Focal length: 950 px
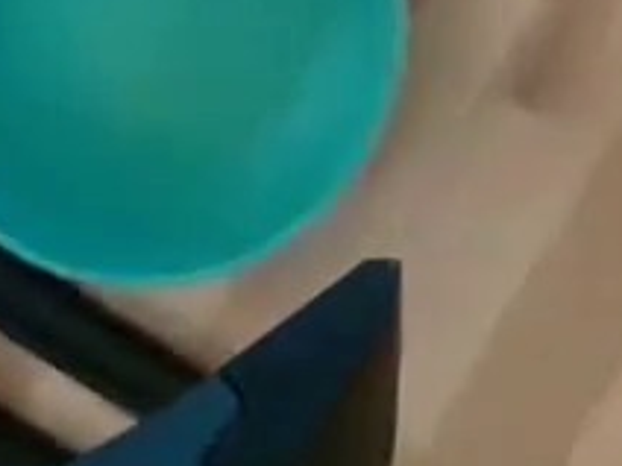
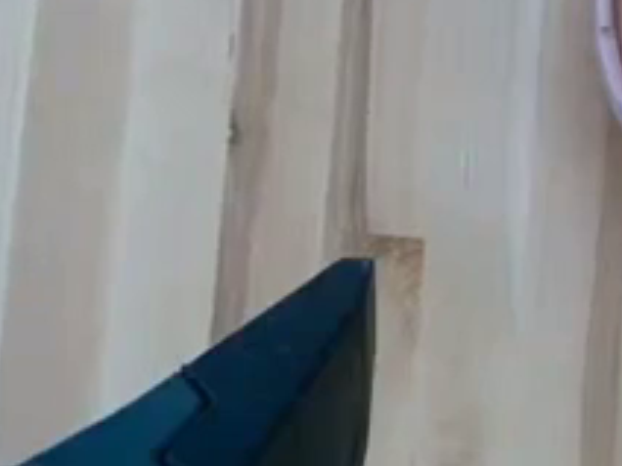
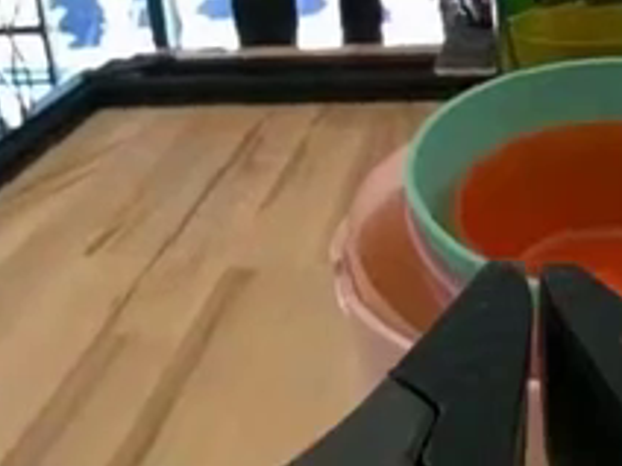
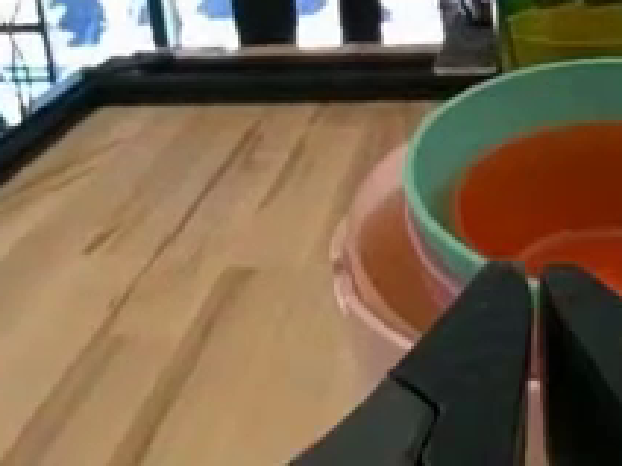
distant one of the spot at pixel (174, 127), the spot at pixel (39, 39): The spot at pixel (39, 39)
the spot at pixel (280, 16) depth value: 44.2 inches
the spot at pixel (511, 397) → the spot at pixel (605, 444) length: 0.4 inches
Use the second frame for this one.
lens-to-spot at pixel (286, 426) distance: 2.7 inches
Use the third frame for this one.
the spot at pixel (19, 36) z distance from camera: 136.6 inches
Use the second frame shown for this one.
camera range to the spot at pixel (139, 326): 16.4 inches
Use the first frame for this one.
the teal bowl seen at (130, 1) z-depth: 12.5 inches
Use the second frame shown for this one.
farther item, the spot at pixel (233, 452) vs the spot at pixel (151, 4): The spot at pixel (151, 4)
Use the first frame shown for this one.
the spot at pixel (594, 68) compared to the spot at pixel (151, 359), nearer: The spot at pixel (594, 68)
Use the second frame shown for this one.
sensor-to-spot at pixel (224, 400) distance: 2.9 inches
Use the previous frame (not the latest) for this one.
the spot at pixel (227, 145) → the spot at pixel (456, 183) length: 15.3 inches
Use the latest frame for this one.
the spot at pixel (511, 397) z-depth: 2.8 inches
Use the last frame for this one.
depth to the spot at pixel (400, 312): 11.5 inches
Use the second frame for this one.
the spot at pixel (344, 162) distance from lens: 16.0 inches
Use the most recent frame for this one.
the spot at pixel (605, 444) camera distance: 2.9 inches
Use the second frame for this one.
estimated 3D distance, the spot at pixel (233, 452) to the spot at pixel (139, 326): 14.1 inches
